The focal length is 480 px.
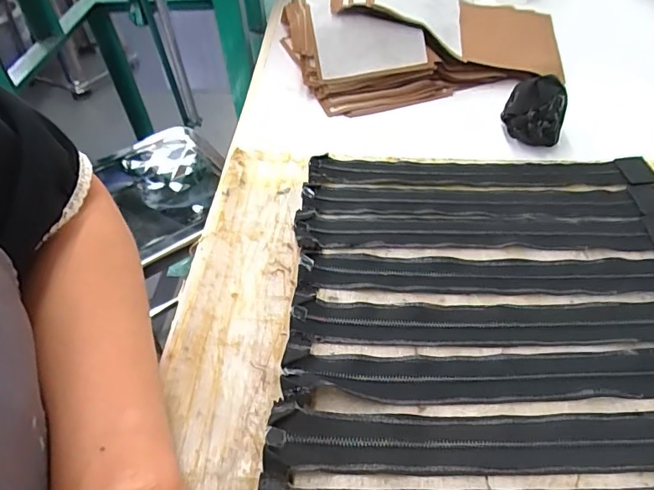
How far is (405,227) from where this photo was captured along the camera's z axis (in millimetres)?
377

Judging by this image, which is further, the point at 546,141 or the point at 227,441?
the point at 546,141

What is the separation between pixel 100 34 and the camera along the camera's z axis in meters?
1.124

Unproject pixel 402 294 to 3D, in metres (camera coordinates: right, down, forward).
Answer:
(0.053, 0.035, 0.335)

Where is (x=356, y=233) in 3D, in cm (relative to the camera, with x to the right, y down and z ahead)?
(2.3, -0.9, 37.3)

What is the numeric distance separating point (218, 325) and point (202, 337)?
0.013m

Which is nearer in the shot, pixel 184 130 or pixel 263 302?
pixel 263 302

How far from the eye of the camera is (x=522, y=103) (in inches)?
16.46

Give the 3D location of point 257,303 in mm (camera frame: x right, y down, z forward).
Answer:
(-47, 40, 329)

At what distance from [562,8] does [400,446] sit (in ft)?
2.289

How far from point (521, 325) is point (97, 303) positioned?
259 millimetres

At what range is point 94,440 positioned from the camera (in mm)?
215

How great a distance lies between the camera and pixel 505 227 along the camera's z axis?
1.227 feet

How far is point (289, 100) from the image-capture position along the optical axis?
2.353ft

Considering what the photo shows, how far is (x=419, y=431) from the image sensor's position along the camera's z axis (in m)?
0.266

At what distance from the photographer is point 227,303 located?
33.1 centimetres

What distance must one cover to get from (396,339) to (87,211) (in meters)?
0.207

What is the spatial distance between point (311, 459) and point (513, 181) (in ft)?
0.940

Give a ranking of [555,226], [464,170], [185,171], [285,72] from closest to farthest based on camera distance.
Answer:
[555,226]
[464,170]
[285,72]
[185,171]

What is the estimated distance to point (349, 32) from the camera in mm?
507

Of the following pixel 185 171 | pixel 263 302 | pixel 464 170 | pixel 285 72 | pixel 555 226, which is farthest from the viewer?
pixel 185 171

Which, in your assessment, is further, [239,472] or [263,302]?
[263,302]

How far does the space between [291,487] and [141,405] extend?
86 mm
